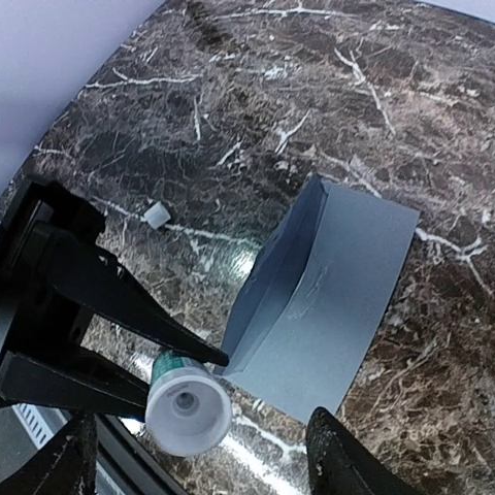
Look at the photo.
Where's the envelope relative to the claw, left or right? Right.
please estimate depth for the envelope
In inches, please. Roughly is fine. Around 12 inches.
